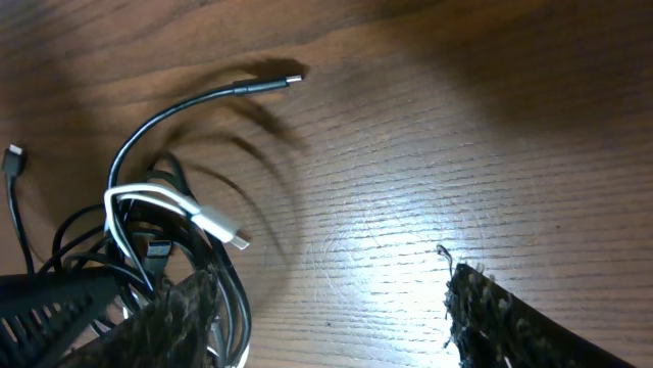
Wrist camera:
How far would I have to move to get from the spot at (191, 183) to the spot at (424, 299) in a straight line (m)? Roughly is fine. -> Somewhere around 0.14 m.
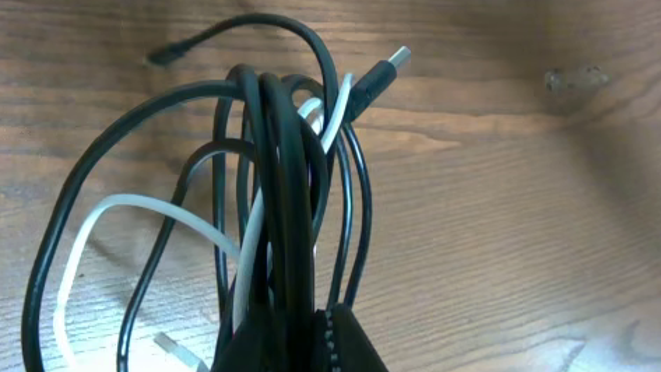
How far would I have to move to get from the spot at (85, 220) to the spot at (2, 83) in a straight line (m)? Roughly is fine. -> Somewhere around 0.08 m.
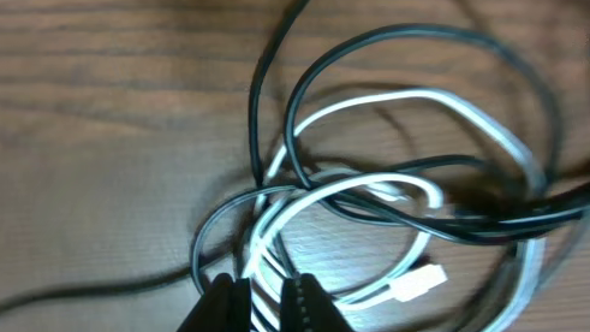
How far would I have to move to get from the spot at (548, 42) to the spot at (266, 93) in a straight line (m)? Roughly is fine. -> Somewhere around 0.15 m.
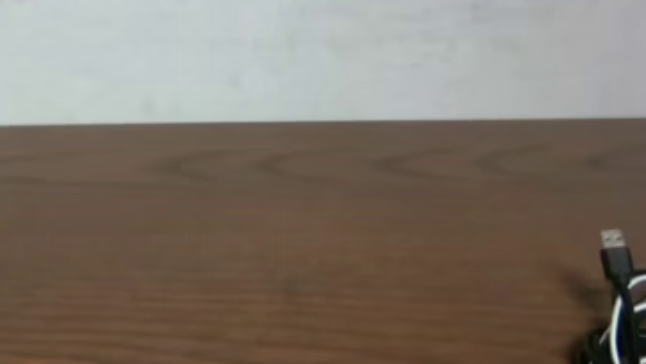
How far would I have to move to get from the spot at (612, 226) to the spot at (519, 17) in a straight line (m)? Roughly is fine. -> Somewhere around 0.24 m.
